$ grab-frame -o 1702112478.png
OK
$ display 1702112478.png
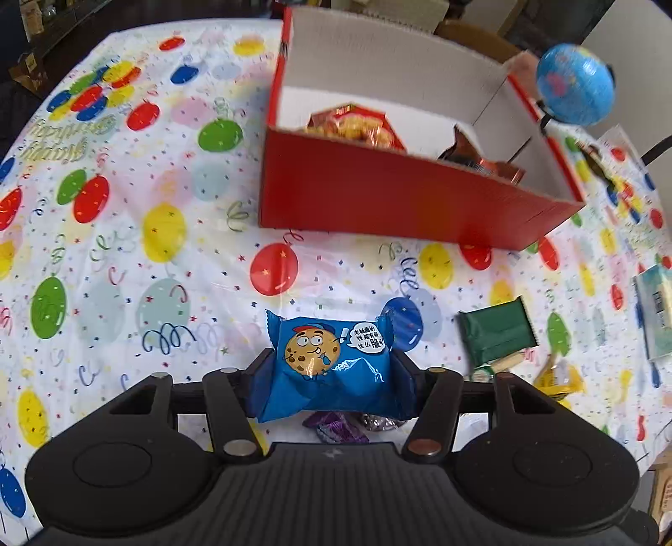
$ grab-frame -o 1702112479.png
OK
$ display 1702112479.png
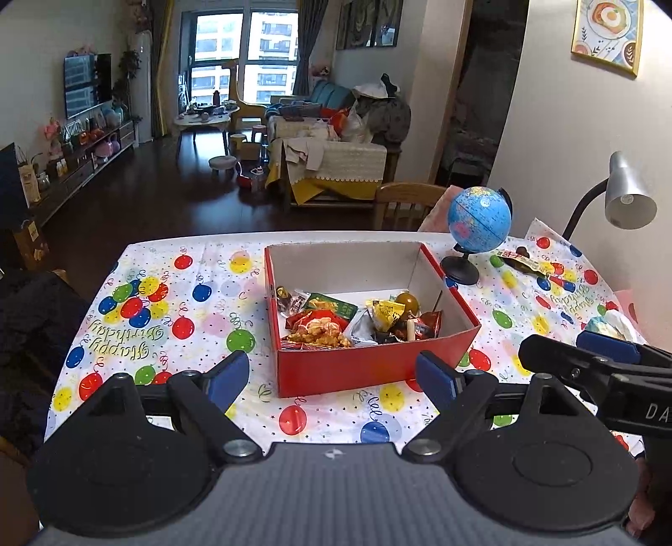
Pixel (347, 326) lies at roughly 17.8 inches from the camera.
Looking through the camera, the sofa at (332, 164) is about 77.5 inches away.
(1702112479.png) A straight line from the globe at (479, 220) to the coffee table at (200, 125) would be 124.5 inches long.
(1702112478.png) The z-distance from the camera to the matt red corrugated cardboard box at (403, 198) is 8.1 inches.
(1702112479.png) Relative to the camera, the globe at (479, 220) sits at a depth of 21.1 inches.
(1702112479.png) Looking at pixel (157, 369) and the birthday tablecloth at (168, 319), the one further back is the birthday tablecloth at (168, 319).
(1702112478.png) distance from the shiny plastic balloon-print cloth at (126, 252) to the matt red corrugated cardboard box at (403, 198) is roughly 8.4 inches
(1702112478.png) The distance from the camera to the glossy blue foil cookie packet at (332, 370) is 5.0 inches.
